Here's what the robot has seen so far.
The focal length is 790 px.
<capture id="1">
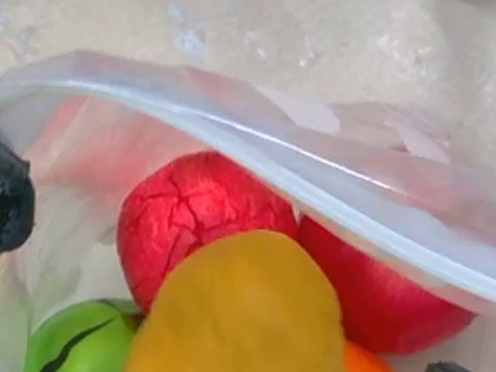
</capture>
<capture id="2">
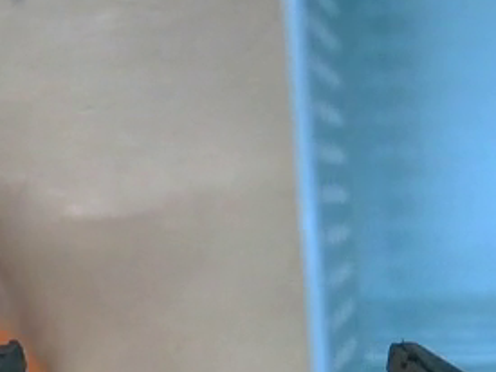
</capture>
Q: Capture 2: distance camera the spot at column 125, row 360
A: Around 361 millimetres.
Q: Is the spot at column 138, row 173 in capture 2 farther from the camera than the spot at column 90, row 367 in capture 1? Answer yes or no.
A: Yes.
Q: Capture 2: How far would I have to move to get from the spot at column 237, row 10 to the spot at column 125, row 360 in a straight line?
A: Around 167 millimetres.
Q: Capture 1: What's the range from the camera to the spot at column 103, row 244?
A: Around 355 millimetres.
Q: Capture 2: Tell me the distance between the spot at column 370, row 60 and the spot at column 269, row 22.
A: Around 48 millimetres.
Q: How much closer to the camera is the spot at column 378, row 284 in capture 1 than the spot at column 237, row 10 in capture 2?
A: 98 millimetres.
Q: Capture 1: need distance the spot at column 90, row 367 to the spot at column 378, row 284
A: Around 100 millimetres.
